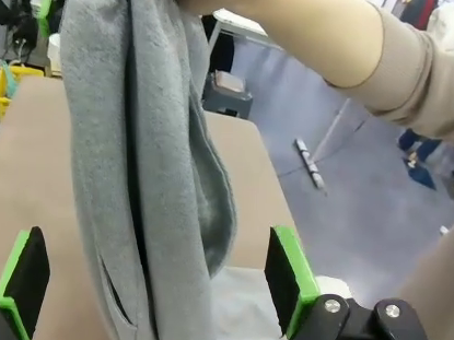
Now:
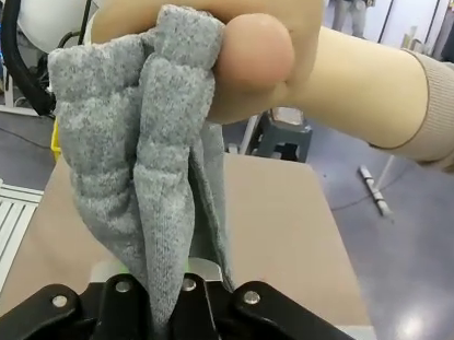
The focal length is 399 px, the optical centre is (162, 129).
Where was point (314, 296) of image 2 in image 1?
[258, 241]
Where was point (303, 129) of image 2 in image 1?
[244, 96]
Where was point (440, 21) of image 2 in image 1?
[388, 10]
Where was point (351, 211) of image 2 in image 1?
[286, 180]
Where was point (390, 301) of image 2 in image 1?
[321, 268]
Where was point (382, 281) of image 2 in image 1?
[314, 249]
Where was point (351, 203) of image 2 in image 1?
[286, 173]
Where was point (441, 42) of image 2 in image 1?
hidden
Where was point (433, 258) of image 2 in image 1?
[365, 232]
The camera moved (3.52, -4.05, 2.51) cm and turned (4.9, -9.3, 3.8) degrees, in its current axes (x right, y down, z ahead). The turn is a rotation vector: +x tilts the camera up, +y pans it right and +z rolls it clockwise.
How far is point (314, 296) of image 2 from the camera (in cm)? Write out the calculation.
Same point in image 1: (258, 241)
Lens distortion: too large to triangulate
Depth ≈ 59.4 cm
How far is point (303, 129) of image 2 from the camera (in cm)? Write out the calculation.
Same point in image 1: (244, 96)
Lens distortion: too large to triangulate
Depth ≈ 205.3 cm
